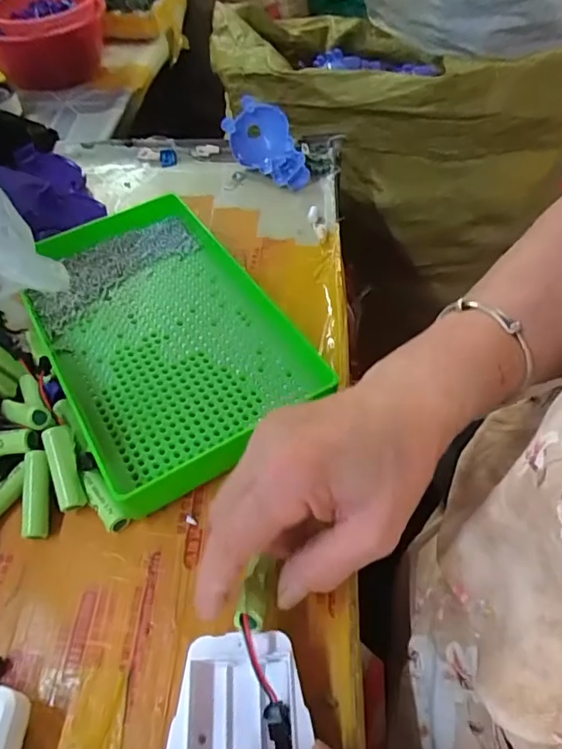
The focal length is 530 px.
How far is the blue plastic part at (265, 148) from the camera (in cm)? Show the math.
Endpoints: (245, 96), (288, 189)
Real size ≈ 10.0 cm
Apparent size = √((288 - 245)² + (189 - 96)²) = 102 px
Distance = focal length × real size / apparent size = 530 × 10.0 / 102 = 52.0 cm
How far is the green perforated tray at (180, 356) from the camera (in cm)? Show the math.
Endpoints: (94, 221), (231, 469)
Real size ≈ 20.5 cm
Apparent size = √((231 - 94)² + (469 - 221)²) = 283 px
Distance = focal length × real size / apparent size = 530 × 20.5 / 283 = 38.4 cm
